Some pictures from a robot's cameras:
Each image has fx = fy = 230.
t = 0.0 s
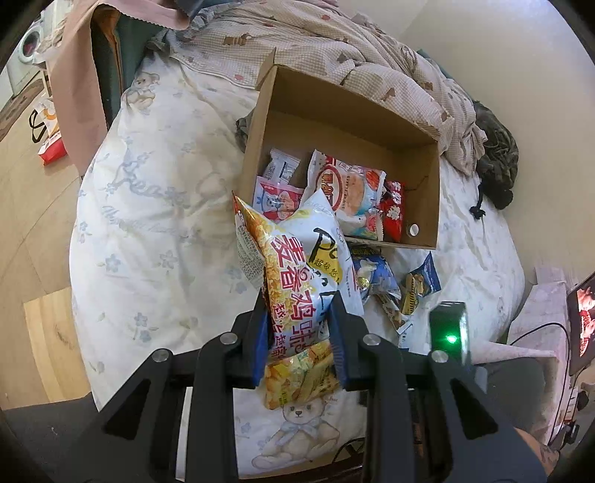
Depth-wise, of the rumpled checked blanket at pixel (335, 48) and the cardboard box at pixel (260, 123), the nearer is the cardboard box.
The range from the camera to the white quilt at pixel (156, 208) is 24.6 cm.
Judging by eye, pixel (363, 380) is 6.2 cm from the camera.
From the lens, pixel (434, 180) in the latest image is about 31.1 cm away.
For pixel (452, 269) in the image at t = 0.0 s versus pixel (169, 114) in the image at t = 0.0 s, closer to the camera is pixel (169, 114) in the image at t = 0.0 s.
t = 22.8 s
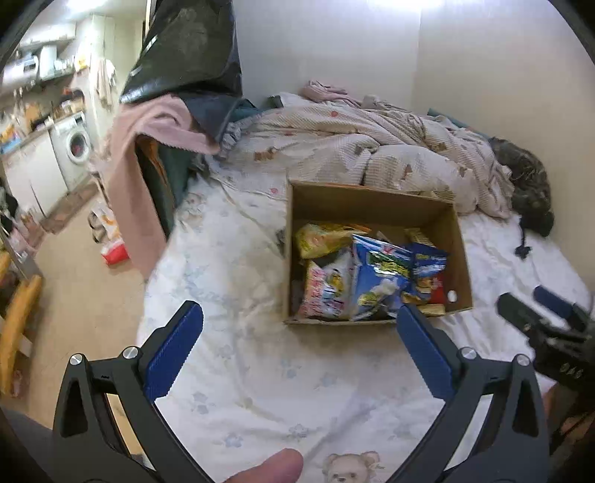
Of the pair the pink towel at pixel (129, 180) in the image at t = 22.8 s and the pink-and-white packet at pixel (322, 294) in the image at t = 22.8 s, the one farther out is the pink towel.
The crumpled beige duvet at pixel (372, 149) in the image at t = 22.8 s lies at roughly 62.3 cm from the camera.
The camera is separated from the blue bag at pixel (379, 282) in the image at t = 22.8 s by 25.9 cm.
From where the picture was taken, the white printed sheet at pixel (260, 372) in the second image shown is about 26.0 cm away.
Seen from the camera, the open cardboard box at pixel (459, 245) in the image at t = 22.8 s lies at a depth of 30.6 cm.
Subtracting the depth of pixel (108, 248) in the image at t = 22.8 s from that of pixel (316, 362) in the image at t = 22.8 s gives -61.4 cm.
